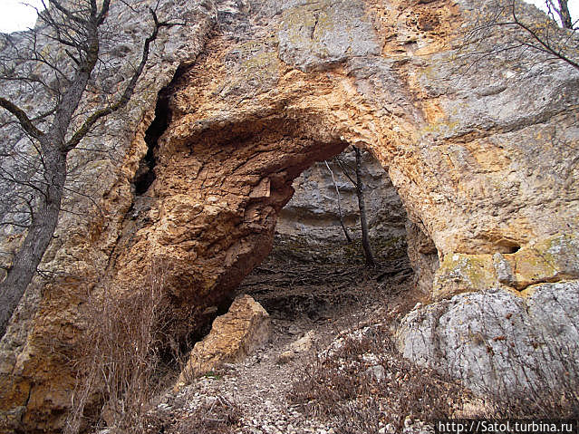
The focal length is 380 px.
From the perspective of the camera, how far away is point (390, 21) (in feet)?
23.4

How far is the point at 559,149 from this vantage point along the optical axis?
4.79 m

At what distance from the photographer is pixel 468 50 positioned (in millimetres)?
6200

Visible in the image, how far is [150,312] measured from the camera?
4.72 m

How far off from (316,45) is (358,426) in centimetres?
633

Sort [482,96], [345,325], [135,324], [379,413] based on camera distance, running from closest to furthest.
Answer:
1. [379,413]
2. [135,324]
3. [482,96]
4. [345,325]

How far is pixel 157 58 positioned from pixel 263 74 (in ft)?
8.24

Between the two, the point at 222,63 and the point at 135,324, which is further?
the point at 222,63

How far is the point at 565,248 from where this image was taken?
4.14 m

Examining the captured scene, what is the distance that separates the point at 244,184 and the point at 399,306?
3.74 meters

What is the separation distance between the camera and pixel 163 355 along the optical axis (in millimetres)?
7226

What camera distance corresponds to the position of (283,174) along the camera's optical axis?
776 centimetres

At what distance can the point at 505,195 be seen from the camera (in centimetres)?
486

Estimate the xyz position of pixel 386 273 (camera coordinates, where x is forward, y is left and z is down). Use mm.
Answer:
(9901, -2553, 1481)

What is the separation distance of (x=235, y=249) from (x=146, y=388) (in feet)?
12.5

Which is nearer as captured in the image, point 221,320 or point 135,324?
point 135,324

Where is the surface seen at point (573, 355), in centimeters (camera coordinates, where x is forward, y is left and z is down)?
(333, -251, 123)

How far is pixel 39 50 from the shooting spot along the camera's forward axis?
33.4 feet

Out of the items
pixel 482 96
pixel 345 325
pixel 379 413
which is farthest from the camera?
pixel 345 325

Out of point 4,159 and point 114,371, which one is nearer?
point 114,371

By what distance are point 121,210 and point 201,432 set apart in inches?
167

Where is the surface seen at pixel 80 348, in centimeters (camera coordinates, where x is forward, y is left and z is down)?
(558, 310, 195)

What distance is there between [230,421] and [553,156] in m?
5.07
